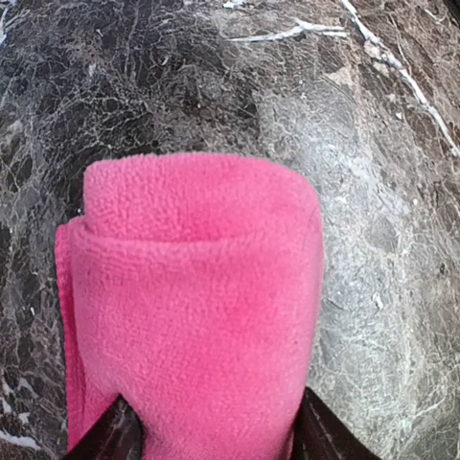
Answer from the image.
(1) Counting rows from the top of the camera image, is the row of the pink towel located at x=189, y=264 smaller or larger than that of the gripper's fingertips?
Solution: smaller
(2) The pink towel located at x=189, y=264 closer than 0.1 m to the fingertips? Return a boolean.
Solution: true
